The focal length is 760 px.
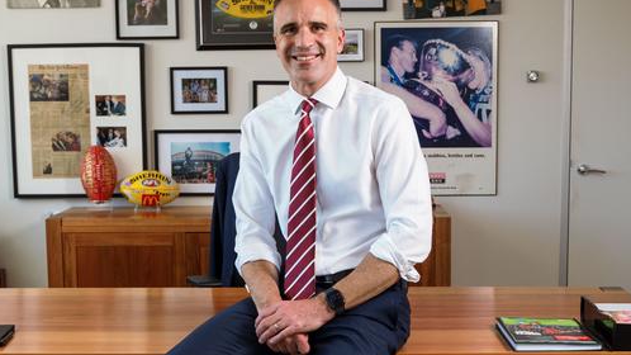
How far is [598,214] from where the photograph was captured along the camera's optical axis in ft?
13.5

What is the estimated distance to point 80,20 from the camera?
13.0 ft

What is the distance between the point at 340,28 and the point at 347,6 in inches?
75.5

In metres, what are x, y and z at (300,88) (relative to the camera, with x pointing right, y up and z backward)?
(-0.04, 0.25, -2.10)

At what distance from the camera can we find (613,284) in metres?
4.13

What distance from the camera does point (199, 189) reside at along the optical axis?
4.07 meters

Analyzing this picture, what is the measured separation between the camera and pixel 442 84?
4035 millimetres

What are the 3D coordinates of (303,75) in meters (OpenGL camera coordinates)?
(-0.03, 0.28, -2.06)

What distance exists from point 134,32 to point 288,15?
2.15 m

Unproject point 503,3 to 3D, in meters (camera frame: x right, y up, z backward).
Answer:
(0.99, 0.91, -4.01)

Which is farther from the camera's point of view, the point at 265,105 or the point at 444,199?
the point at 444,199

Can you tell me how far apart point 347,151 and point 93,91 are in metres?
2.39

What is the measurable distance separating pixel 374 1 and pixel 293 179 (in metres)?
2.20

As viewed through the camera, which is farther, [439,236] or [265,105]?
[439,236]

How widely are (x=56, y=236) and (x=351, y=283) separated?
88.1 inches

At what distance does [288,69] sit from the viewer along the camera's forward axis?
6.88ft

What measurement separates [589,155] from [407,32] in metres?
1.17

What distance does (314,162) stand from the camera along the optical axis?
6.65 feet

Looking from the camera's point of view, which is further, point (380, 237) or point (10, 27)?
point (10, 27)

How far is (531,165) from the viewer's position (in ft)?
13.4

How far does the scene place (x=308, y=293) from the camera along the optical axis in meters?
1.95
